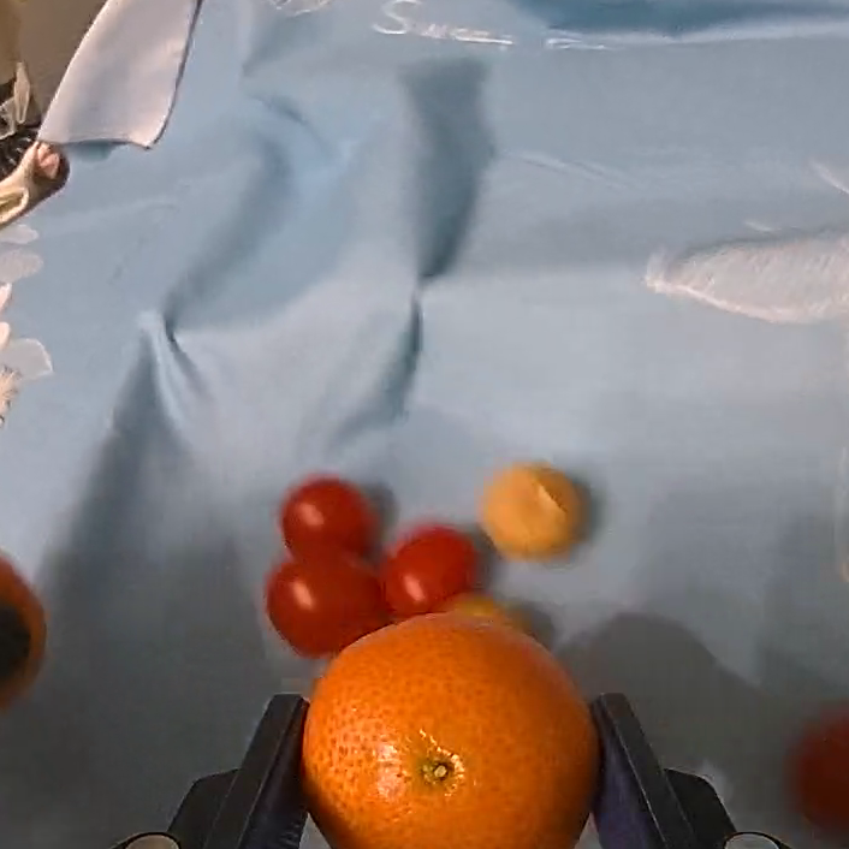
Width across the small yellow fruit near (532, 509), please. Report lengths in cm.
about 2.9 cm
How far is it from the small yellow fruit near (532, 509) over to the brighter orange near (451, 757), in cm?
about 10.7 cm
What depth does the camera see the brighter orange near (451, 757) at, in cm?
about 9.2 cm
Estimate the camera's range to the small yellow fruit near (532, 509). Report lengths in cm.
about 19.1 cm
